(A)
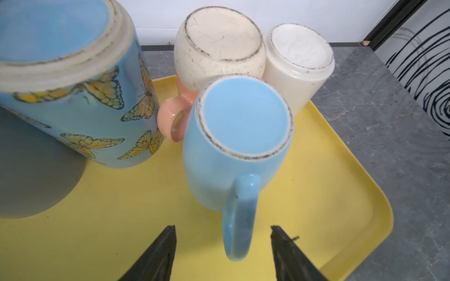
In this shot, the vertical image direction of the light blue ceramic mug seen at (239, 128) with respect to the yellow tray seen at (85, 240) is up.
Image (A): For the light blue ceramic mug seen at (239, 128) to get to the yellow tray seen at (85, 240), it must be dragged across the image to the left.
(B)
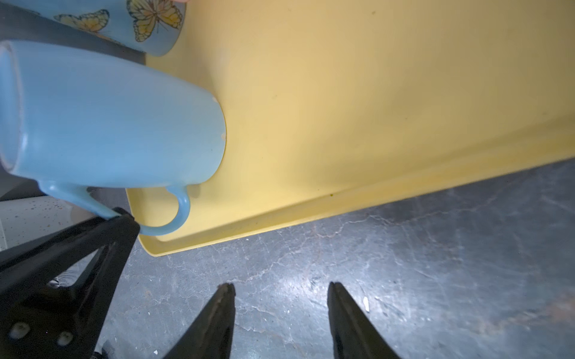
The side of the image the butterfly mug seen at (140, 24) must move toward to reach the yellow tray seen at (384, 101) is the right.
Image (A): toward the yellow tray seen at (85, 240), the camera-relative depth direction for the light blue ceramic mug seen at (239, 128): farther
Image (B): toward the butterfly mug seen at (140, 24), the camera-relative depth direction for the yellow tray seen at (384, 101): farther
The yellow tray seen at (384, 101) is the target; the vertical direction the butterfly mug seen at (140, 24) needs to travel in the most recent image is down.
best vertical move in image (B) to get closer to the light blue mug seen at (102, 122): up
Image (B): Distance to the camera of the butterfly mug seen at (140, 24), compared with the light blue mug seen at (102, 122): farther.
